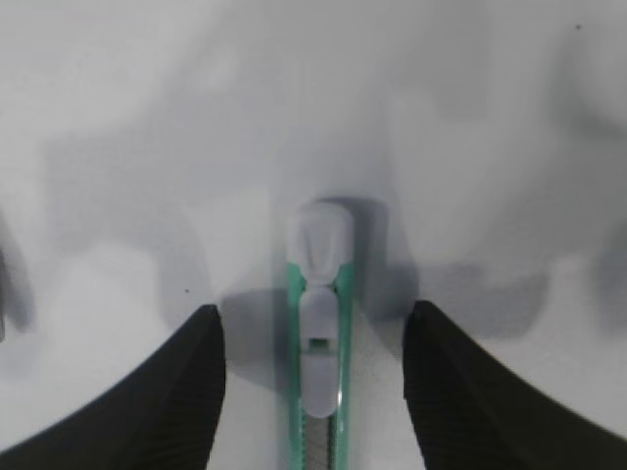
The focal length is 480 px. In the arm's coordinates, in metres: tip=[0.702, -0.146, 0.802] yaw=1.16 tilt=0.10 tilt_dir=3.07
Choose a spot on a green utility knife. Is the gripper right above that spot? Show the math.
Green utility knife: at (320, 274)
Where the gripper would land: (310, 317)
Error right in the image ~ 0.003 m
Error up in the image ~ 0.016 m
Image right, in the arm's axes = (cos(yaw), sin(yaw)) = (cos(1.16), sin(1.16)) = (0.399, 0.917)
Image up, in the arm's axes = (-sin(yaw), cos(yaw)) = (-0.917, 0.399)
Move = error right * image right + error up * image up = 0.003 * (0.399, 0.917) + 0.016 * (-0.917, 0.399) = (-0.013, 0.009) m
Target = tip + move = (0.702, -0.146) + (-0.013, 0.009) = (0.689, -0.137) m
Length of the move = sqrt((-0.013)**2 + 0.009**2) = 0.016 m
Lined up (within 0.02 m)? 0.016 < 0.02, so yes
